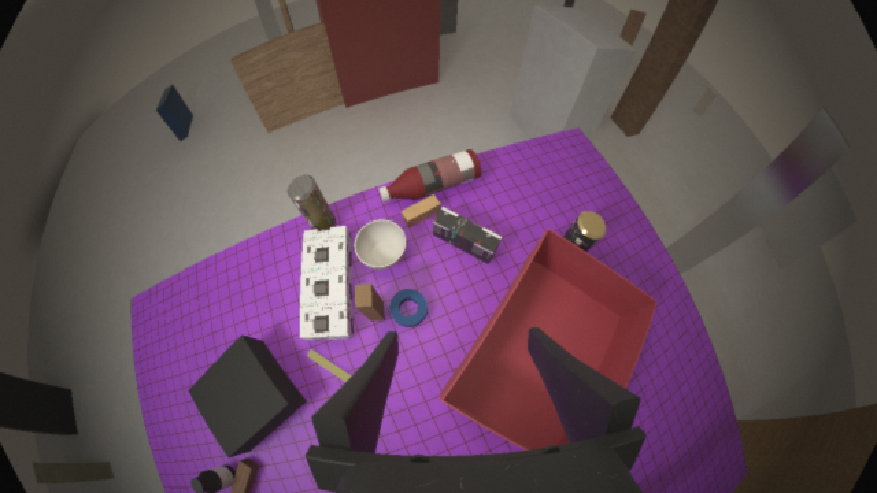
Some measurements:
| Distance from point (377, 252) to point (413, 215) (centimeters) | 10 cm |
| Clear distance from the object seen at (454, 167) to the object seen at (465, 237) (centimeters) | 5 cm |
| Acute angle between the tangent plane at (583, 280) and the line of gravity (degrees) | 0° |
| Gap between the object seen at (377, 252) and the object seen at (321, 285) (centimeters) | 2 cm |
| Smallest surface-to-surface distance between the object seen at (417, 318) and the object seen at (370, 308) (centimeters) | 1 cm |
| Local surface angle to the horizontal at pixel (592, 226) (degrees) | 1° |
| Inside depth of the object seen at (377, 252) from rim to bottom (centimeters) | 4 cm |
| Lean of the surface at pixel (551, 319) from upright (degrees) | 90° |
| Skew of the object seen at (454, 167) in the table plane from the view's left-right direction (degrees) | 24° |
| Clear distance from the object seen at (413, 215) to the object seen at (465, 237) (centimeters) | 2 cm |
